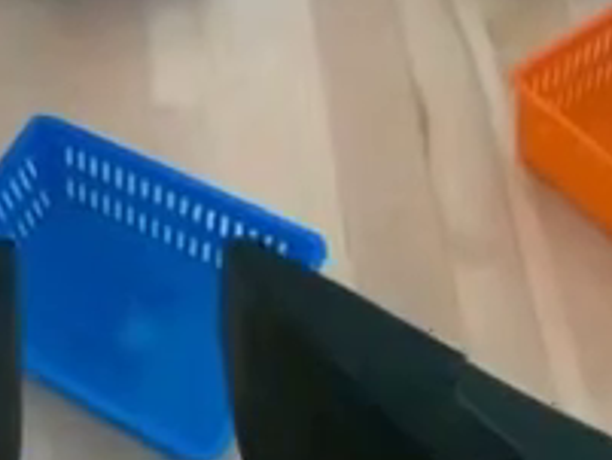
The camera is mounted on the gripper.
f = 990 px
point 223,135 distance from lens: 53.9 cm
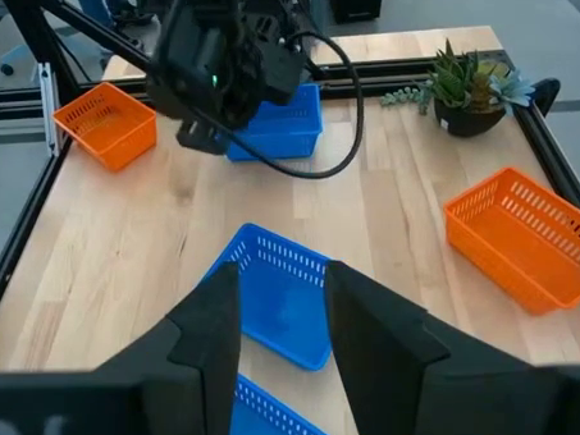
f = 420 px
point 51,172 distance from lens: 63.2 cm
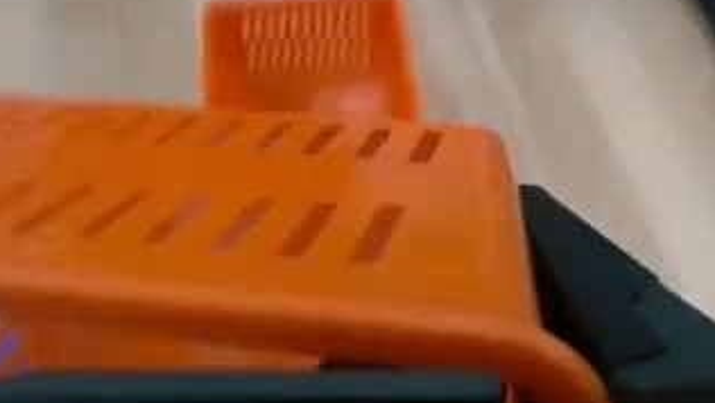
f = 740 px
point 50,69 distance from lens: 47.2 cm
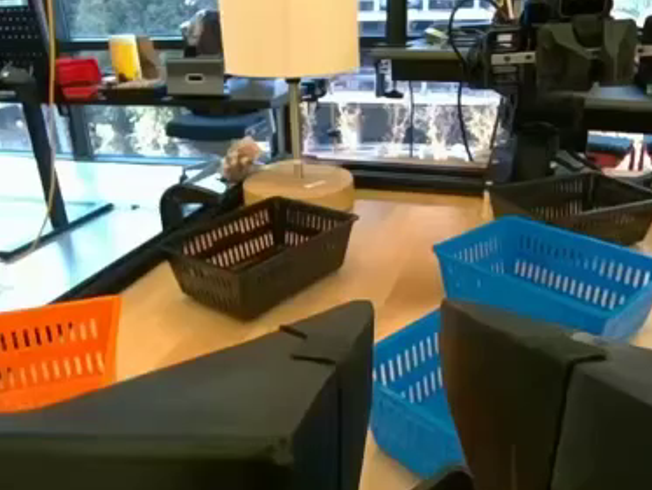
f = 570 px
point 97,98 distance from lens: 215.6 cm
